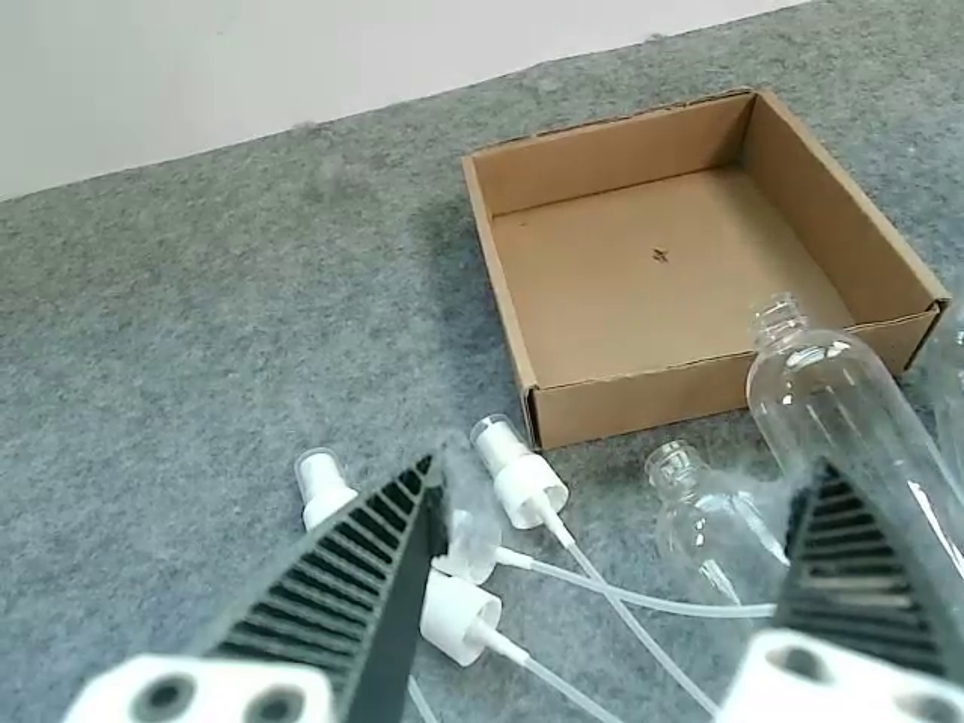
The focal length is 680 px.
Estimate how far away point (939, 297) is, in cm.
23.2
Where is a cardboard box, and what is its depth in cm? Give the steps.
Position in the image: (505, 288)
Opposite edges: (496, 304), (882, 216)
Size in pixels = √((882 - 496)² + (304 - 216)²) = 396 px
True size ≈ 15.1 cm
Distance = focal length × true size / size in pixels = 680 × 15.1 / 396 = 25.9 cm
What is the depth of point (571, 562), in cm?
23.5
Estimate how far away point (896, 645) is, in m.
0.081
